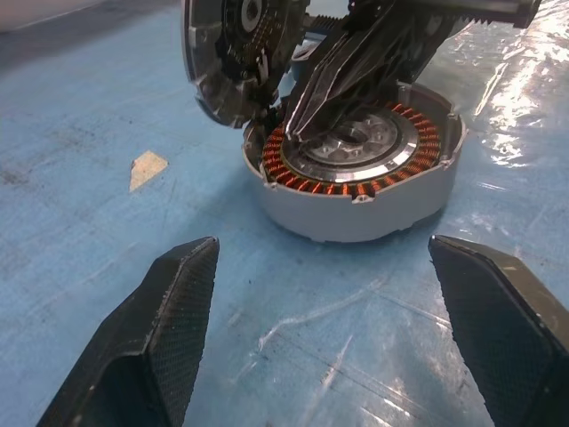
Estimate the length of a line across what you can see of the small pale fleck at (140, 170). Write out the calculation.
Actual size ≈ 2.3 cm
Edge pixels: (130, 179), (160, 156)
Size in the image = sqrt((160 - 130)^2 + (179 - 156)^2) = 38 px
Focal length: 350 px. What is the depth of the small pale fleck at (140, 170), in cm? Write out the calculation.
Depth = focal length * actual size / size in the image = 350 * 2.3 / 38 = 21.2 cm
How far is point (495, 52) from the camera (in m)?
0.273
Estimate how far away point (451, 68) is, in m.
0.260
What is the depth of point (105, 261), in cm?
15.6
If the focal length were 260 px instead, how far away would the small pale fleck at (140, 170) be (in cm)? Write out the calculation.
Depth = focal length * actual size / size in the image = 260 * 2.3 / 38 = 15.7 cm
